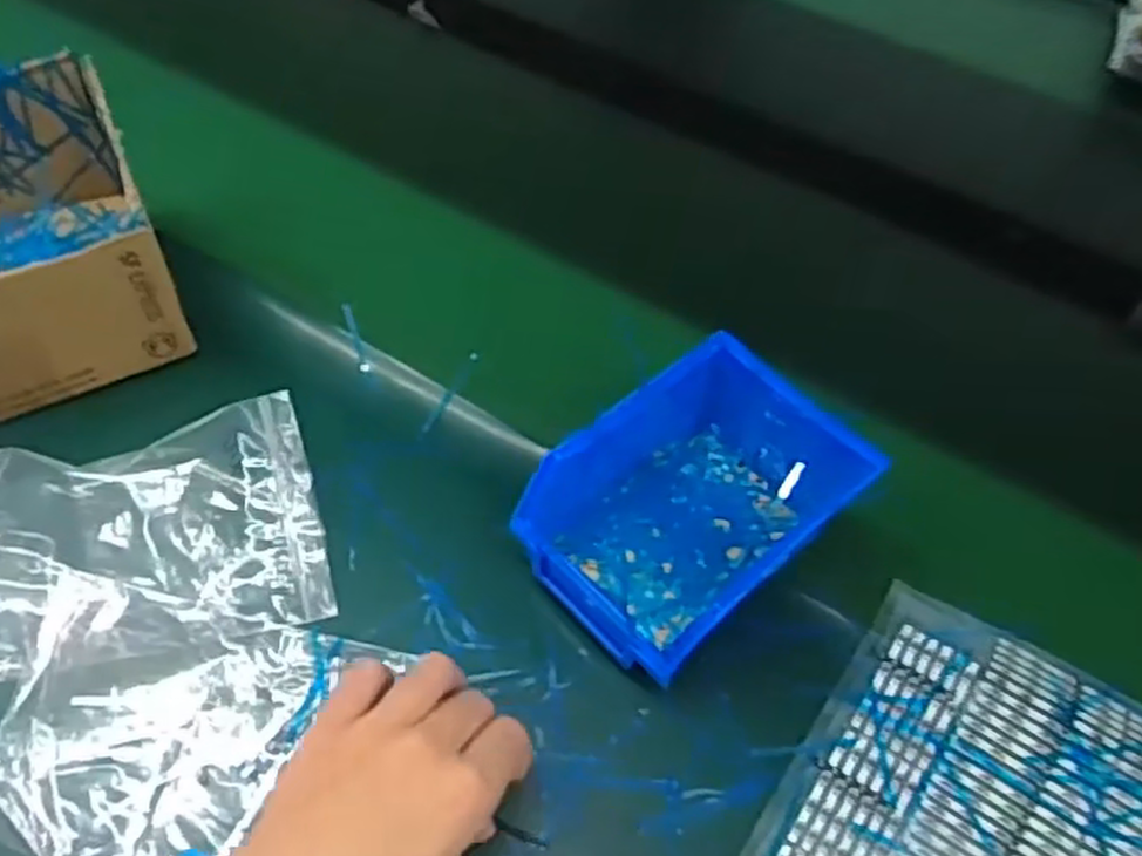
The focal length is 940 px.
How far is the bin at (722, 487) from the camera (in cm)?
46.4
